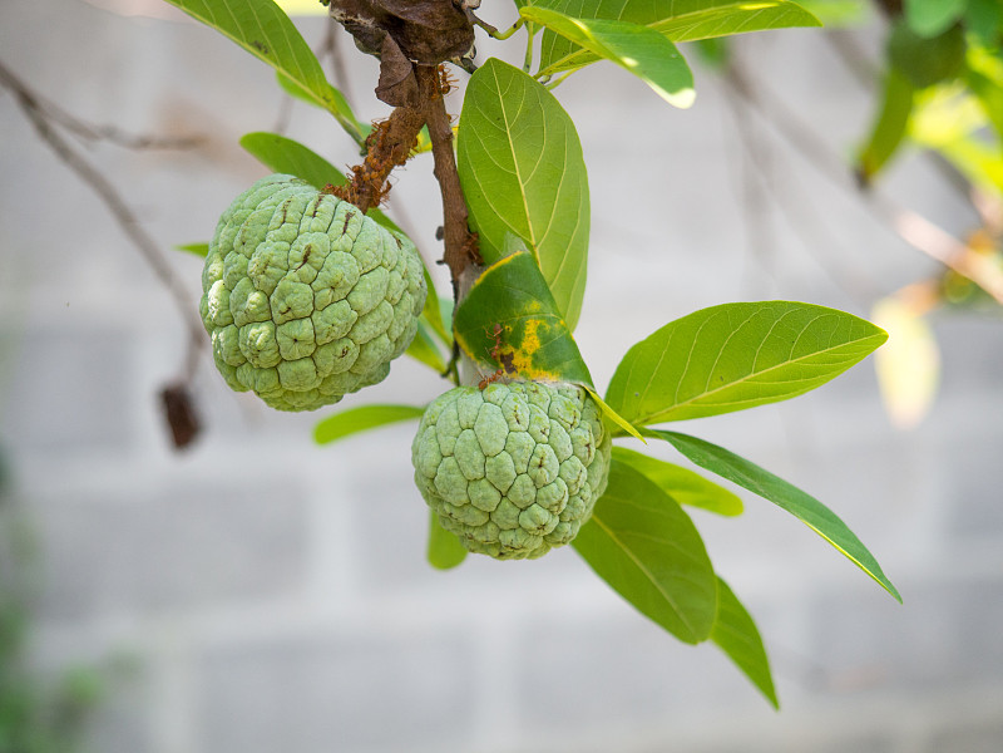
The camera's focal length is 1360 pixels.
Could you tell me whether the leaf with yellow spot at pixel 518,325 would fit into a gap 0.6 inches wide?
no
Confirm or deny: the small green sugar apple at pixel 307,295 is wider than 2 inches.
yes
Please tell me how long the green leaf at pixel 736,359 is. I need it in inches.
3.5
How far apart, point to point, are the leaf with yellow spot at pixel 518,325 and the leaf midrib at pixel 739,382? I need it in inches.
2.9
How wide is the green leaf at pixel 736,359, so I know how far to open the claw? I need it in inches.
1.3
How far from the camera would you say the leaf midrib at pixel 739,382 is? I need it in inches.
17.0
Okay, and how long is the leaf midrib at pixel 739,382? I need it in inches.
3.4
